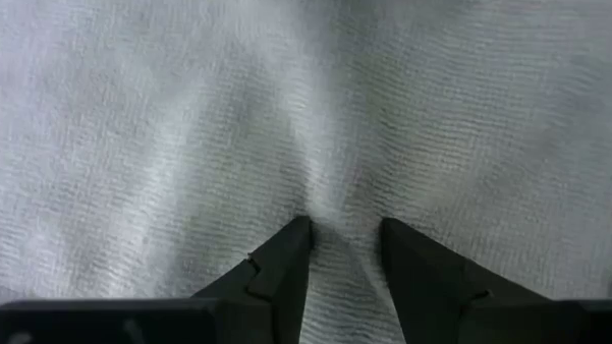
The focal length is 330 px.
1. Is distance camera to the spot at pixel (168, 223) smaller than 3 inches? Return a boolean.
False
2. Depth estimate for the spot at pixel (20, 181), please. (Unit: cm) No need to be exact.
11 centimetres
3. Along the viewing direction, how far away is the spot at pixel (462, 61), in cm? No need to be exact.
11 centimetres
